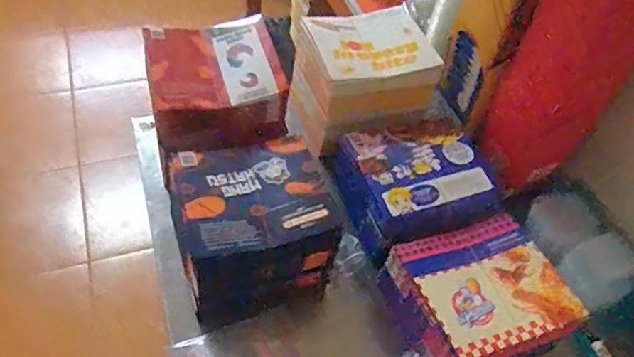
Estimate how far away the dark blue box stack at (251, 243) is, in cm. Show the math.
Edges: (162, 148), (207, 328)
Actual size ≈ 23.3 cm
Size in the image = √((207 - 162)² + (328 - 148)²) = 186 px
Focal length ≈ 550 px
Distance = focal length × actual size / size in the image = 550 × 23.3 / 186 = 68.9 cm
